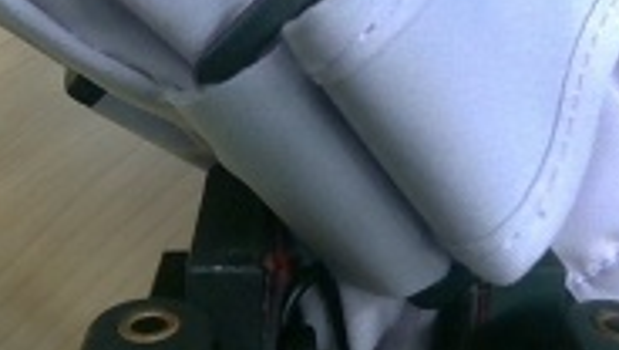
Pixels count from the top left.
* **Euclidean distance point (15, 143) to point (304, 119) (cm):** 20
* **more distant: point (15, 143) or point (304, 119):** point (15, 143)
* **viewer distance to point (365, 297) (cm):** 9
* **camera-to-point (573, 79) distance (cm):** 7
